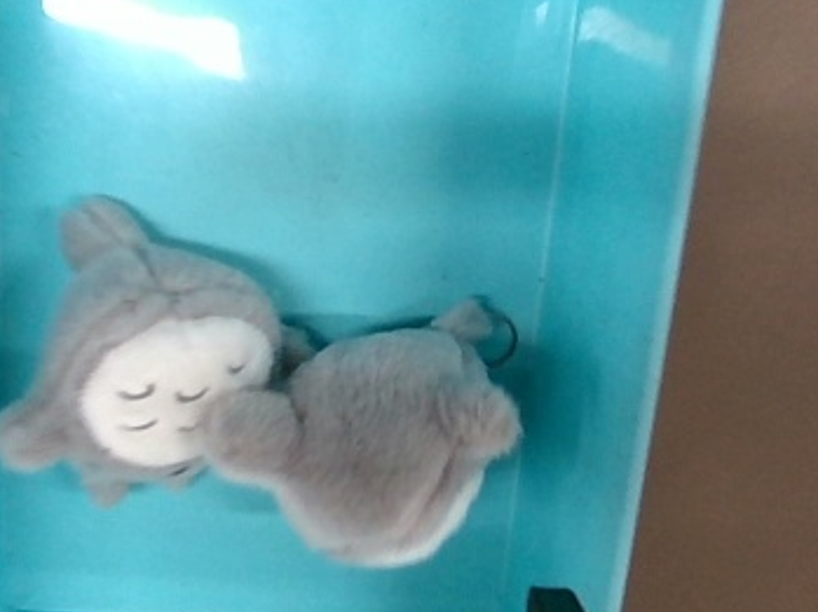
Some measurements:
| gripper opening for the grey plush toy at column 383, row 432 (centimetres) | 8.6 |
| the blue container at column 378, row 45 or the grey plush toy at column 383, row 432 farther away | blue container |
| Euclidean distance the grey plush toy at column 383, row 432 to the blue container at column 378, row 45 (centimetres) | 14.7 |
